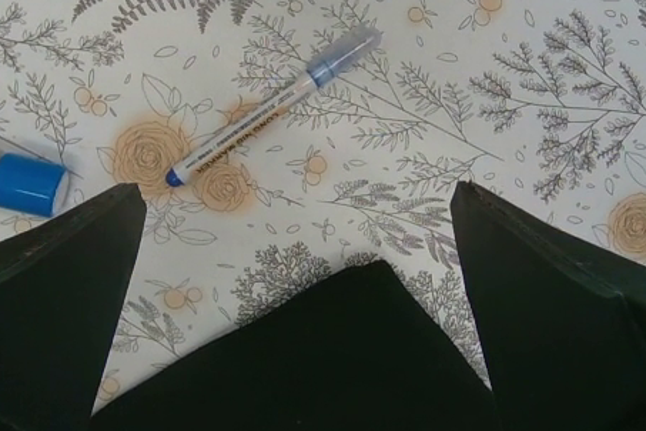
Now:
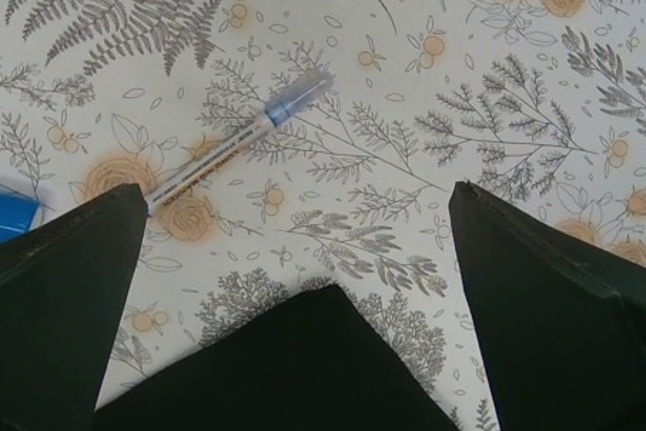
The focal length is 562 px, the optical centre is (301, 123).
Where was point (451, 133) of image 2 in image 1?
[509, 97]
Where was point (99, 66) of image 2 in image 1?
[128, 22]
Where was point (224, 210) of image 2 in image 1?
[262, 179]
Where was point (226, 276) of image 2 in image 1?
[264, 250]
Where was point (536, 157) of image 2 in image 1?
[603, 124]
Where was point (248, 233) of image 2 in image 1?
[288, 204]
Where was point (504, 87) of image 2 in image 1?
[567, 47]
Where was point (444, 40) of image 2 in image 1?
out of view
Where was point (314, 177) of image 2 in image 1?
[359, 144]
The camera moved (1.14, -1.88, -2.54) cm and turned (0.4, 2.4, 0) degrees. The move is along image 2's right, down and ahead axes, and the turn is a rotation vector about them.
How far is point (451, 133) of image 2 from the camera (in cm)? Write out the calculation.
Same point in image 1: (509, 97)
Lens distortion: small
Without the rotation = (509, 97) rotated by (-0.4, -2.4, 0) degrees = (483, 101)
Shift in x = 483 - 451 = 32 px
Pixels from centre = 483 - 301 = 182 px
Depth = (focal length * move right - pixels from centre * move ahead) / shift = (562 * 1.14 - 182 * (-2.54)) / 32 = (640.68 - (-462.28)) / 32 = 1102.96 / 32 = 34.5 cm
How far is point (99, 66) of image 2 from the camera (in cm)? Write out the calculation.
Same point in image 1: (128, 22)
Lens distortion: small
Without the rotation = (128, 22) rotated by (-0.4, -2.4, 0) degrees = (102, 25)
Shift in y = 25 - 66 = -41 px
Pixels from centre = 25 - 123 = -98 px
Depth = (focal length * move down - pixels from centre * move ahead) / shift = (562 * (-1.88) - (-98) * (-2.54)) / (-41) = (-1056.56 - 248.92) / (-41) = -1305.48 / (-41) = 31.8 cm
